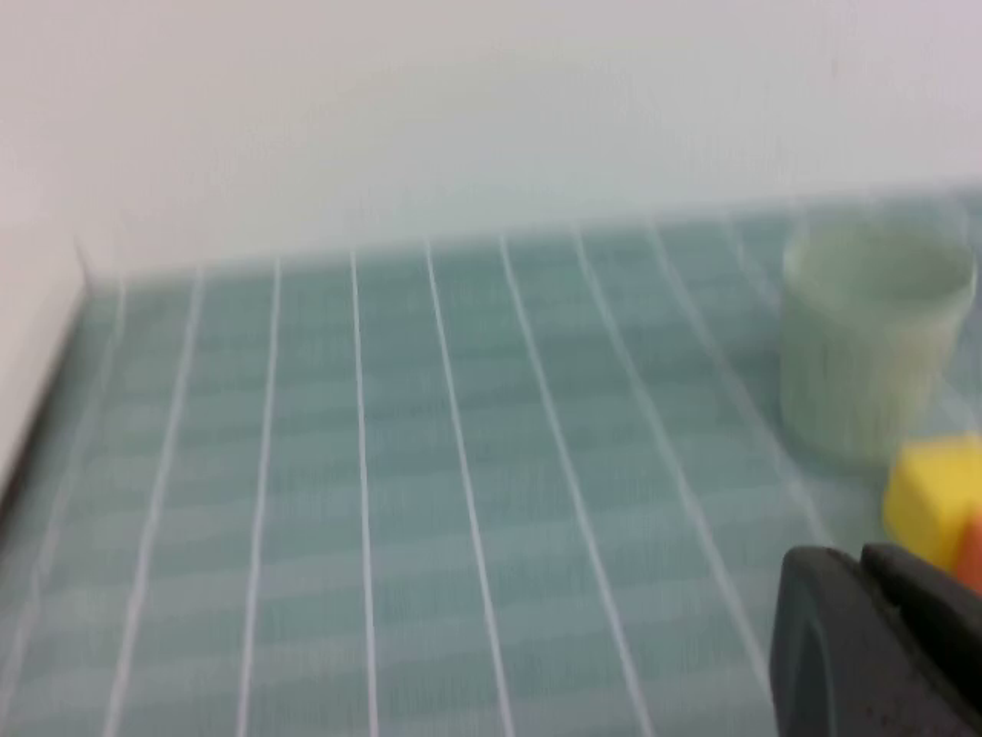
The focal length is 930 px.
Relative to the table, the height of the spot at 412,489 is 0.000 m.
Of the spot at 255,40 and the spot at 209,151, the spot at 255,40 is higher.
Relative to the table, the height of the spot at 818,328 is 0.081 m.
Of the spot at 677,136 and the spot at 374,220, the spot at 677,136 is higher.
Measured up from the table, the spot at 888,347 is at 0.077 m.
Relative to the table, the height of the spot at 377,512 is 0.000 m.
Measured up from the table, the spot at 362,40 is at 0.141 m.
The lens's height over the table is 0.312 m.
